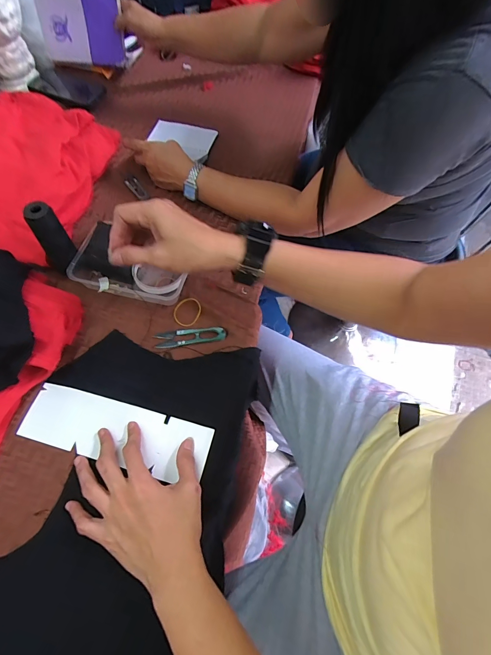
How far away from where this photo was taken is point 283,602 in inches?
16.60

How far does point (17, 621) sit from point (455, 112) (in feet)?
2.171

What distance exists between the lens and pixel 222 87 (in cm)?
77.2

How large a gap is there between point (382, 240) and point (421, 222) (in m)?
0.069

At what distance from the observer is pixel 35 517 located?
35.0 centimetres

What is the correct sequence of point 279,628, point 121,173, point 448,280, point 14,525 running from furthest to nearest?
point 121,173 → point 279,628 → point 14,525 → point 448,280

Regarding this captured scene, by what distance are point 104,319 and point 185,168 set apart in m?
0.295

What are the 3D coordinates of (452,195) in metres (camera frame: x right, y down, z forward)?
(0.319, -0.204, 0.526)

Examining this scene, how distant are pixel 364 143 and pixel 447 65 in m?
0.098

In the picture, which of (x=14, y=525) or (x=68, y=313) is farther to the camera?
(x=68, y=313)

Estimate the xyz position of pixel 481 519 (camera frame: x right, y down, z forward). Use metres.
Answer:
(0.160, 0.131, 0.234)

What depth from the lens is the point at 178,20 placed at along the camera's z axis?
0.647 meters

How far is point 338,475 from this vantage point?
470mm

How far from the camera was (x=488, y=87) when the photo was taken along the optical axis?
0.332 metres

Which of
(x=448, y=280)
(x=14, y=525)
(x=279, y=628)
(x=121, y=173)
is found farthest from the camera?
(x=121, y=173)

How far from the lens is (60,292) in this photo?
44.3 cm

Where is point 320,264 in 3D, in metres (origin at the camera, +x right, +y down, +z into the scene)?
(0.078, -0.066, 0.350)

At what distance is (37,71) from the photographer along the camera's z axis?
74.8 centimetres

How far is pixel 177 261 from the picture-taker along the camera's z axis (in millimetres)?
334

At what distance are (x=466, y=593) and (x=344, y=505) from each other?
19.4 centimetres

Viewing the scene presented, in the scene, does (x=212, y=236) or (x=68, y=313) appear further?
(x=68, y=313)

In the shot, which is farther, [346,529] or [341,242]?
[341,242]

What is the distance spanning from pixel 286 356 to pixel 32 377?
39.3 cm
